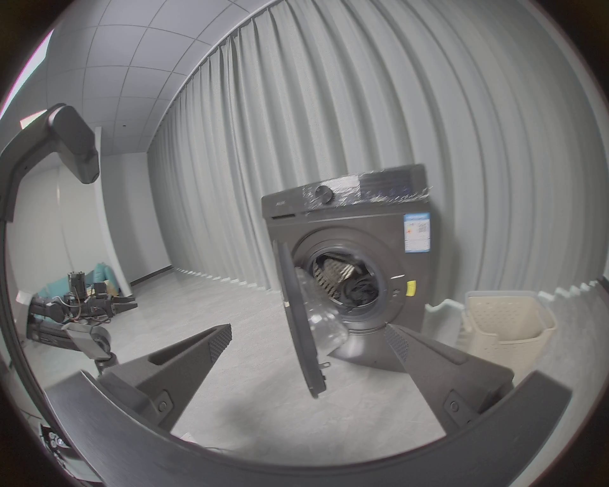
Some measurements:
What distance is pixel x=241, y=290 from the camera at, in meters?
1.737 m.
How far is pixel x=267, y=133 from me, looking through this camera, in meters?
1.088 m.
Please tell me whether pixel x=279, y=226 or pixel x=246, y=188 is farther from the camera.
Pixel x=246, y=188.
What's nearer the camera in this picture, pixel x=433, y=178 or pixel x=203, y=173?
Pixel x=433, y=178.
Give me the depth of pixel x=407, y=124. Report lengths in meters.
0.686 m.
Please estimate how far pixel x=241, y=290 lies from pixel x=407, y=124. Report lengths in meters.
2.020 m.
